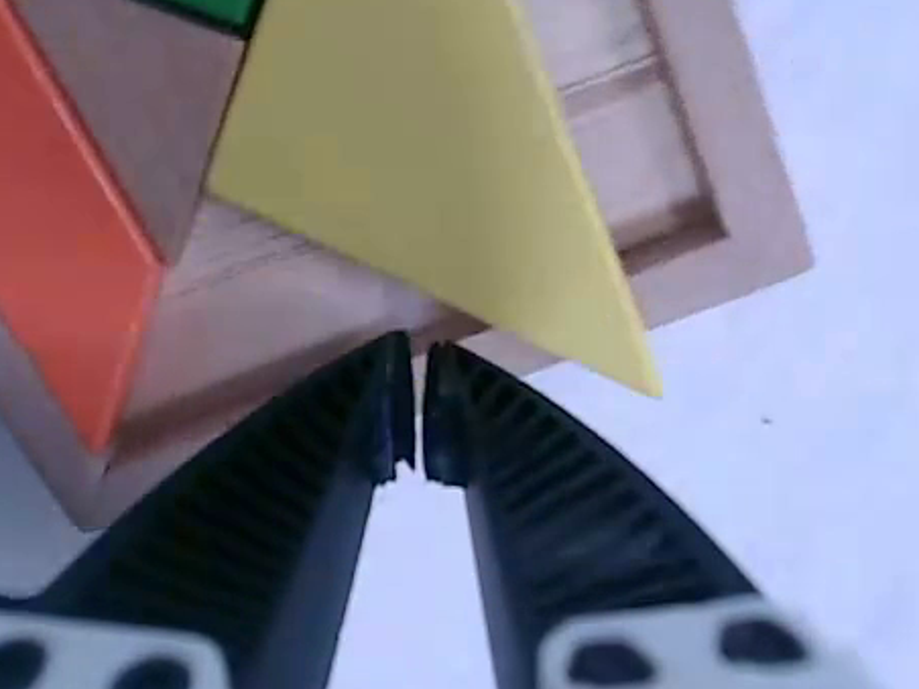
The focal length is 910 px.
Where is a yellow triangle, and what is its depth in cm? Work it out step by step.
Location: (395, 133)
Opposite edges: (208, 184), (540, 58)
Apparent size = sqrt((540 - 208)^2 + (184 - 58)^2) = 355 px
True size ≈ 4.8 cm
Distance from the camera = focal length * true size / apparent size = 910 * 4.8 / 355 = 12.3 cm
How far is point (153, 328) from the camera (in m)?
0.138
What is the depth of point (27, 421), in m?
0.139
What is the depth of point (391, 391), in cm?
11.8
